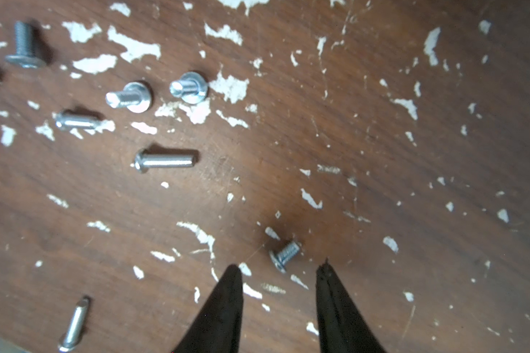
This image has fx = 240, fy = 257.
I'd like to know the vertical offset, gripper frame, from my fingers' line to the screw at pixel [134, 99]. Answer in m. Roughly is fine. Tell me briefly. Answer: Just 0.06 meters up.
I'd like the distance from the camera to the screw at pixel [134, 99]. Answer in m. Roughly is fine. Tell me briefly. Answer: Approximately 0.10 meters.
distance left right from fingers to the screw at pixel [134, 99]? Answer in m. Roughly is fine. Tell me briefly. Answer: Approximately 0.06 meters left.
